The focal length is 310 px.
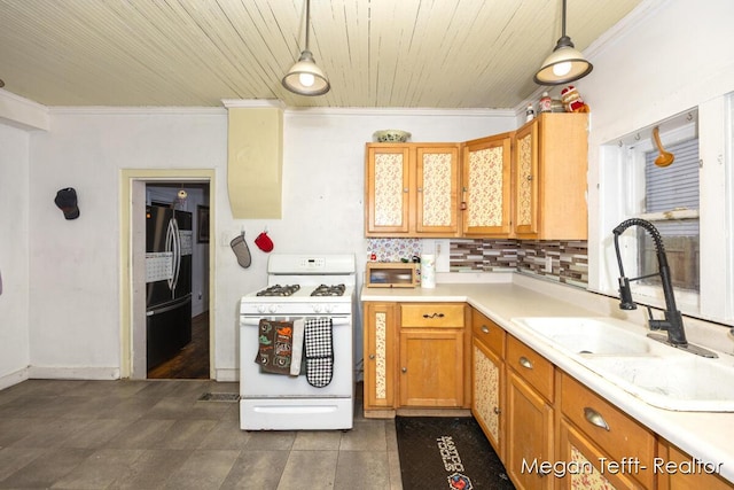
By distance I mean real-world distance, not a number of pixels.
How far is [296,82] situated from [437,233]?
1573mm

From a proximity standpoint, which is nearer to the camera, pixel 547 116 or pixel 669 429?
pixel 669 429

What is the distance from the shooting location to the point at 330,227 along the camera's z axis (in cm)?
287

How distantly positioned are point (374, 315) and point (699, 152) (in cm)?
185

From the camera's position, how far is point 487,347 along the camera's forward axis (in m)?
1.89

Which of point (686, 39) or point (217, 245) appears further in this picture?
point (217, 245)

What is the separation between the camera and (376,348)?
87.4 inches

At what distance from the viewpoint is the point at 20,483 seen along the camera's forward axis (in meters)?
1.66

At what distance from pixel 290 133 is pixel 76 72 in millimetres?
1549

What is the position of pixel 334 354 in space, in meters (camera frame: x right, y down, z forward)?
(-0.22, 0.73, 2.08)

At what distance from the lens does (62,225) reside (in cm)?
285

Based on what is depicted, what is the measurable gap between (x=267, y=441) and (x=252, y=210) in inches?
71.4

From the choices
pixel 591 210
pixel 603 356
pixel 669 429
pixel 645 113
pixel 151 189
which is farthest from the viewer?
pixel 151 189

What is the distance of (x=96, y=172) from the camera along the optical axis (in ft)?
9.34

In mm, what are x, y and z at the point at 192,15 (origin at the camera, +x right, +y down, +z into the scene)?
(-951, -1247, 1686)

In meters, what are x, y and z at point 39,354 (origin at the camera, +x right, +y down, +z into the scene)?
(-3.00, 1.00, 2.84)

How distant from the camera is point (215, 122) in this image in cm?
285

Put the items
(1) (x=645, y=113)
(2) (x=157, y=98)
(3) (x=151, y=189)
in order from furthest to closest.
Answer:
(3) (x=151, y=189) > (2) (x=157, y=98) > (1) (x=645, y=113)

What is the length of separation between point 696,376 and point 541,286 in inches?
51.3

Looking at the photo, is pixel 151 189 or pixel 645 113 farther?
pixel 151 189

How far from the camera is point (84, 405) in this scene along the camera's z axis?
2408mm

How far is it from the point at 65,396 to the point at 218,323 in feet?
4.16

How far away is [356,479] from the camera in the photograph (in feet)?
5.53
